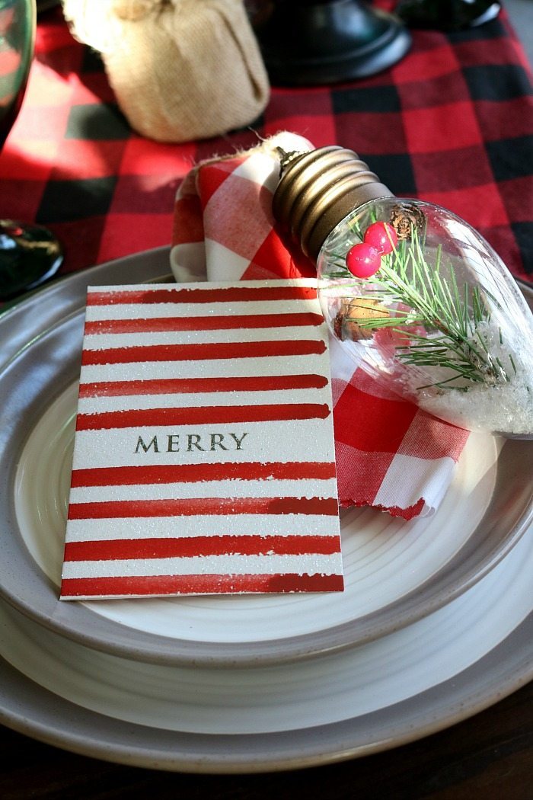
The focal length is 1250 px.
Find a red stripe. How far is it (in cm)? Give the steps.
Location: (197, 586)
Edge pixels: (61, 588), (341, 583)
Apparent size = √((341 − 61)² + (588 − 583)²) = 280 px
Physical size ≈ 10.2 cm
Depth = focal length × physical size ÷ apparent size = 1250 × 10.2 ÷ 280 = 45.5 cm
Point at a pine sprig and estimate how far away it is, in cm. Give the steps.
Location: (432, 314)
Edge pixels: (338, 257), (504, 382)
Apparent size = √((504 − 338)² + (382 − 257)²) = 208 px
Physical size ≈ 8.5 cm
Depth = focal length × physical size ÷ apparent size = 1250 × 8.5 ÷ 208 = 51.1 cm
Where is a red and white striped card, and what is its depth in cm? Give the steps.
Location: (205, 444)
Edge pixels: (188, 593), (219, 283)
Apparent size = √((219 − 188)² + (593 − 283)²) = 312 px
Physical size ≈ 12.3 cm
Depth = focal length × physical size ÷ apparent size = 1250 × 12.3 ÷ 312 = 49.3 cm
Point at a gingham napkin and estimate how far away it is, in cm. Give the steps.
Location: (362, 408)
Edge pixels: (199, 164), (430, 513)
Apparent size = √((430 − 199)² + (513 − 164)²) = 419 px
Physical size ≈ 18.0 cm
Depth = focal length × physical size ÷ apparent size = 1250 × 18.0 ÷ 419 = 53.7 cm
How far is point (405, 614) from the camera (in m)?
0.428
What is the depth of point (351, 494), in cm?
48.3
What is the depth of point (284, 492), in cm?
47.8
